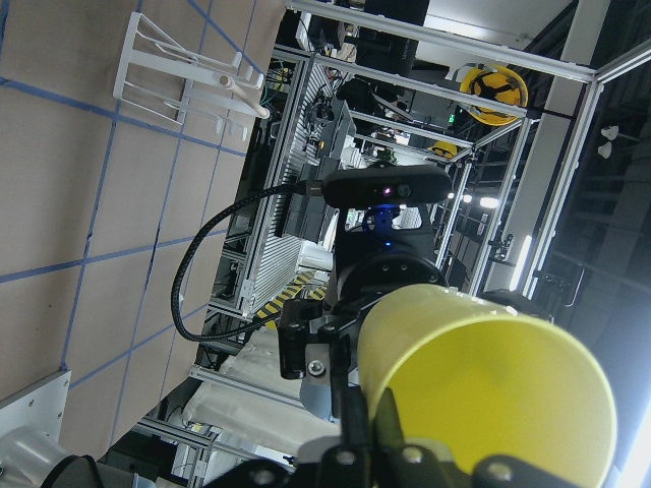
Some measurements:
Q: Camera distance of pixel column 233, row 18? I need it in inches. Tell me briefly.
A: Pixel column 233, row 18 has a depth from the camera of 42.0 inches.
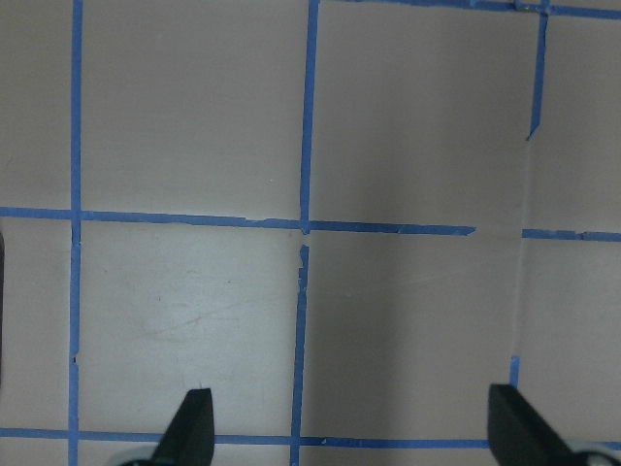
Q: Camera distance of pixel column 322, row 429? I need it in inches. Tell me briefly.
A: Pixel column 322, row 429 has a depth from the camera of 19.6 inches.
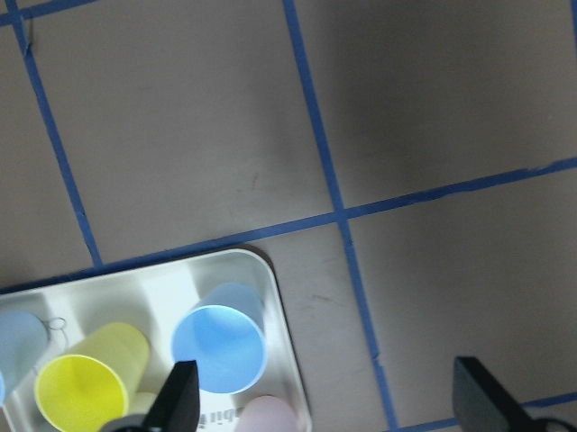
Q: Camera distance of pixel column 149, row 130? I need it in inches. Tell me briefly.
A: Pixel column 149, row 130 has a depth from the camera of 15.3 inches.
